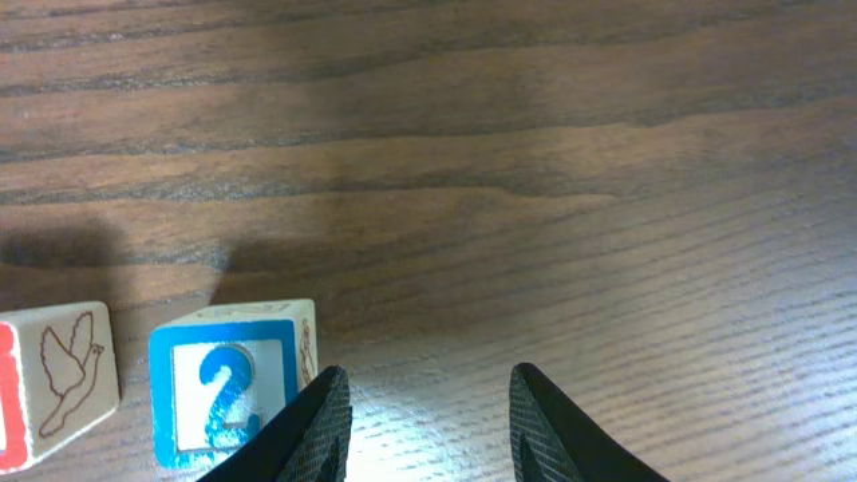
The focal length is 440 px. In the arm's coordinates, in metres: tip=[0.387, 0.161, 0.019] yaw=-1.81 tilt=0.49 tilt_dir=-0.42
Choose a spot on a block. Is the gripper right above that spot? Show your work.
Block: at (58, 360)
Where the gripper would land: (414, 367)
Gap right in the picture ≈ -0.081 m
Gap up in the picture ≈ 0.008 m
Picture right, in the arm's axes = (cos(yaw), sin(yaw)) = (cos(-1.81), sin(-1.81)) = (-0.237, -0.972)
Picture up, in the arm's axes = (-sin(yaw), cos(yaw)) = (0.972, -0.237)
Move = gap right * picture right + gap up * picture up = -0.081 * (-0.237, -0.972) + 0.008 * (0.972, -0.237) = (0.027, 0.077) m
Goal = tip + move = (0.387, 0.161) + (0.027, 0.077) = (0.414, 0.238) m
Length of the move = sqrt(0.027^2 + 0.077^2) = 0.082 m
Lined up (within 0.02 m)? 0.082 >= 0.02, so no
